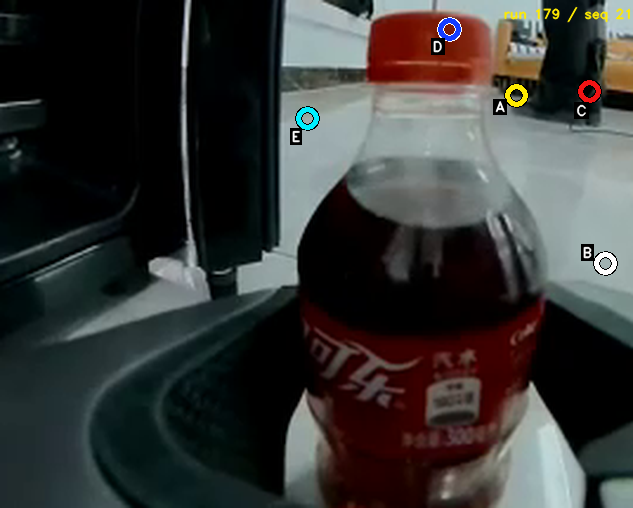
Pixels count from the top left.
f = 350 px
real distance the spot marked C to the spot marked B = 105 centimetres
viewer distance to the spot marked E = 81 centimetres
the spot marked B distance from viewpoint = 25 centimetres
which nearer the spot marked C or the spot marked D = The spot marked D
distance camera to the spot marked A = 203 centimetres
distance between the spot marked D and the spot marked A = 259 centimetres
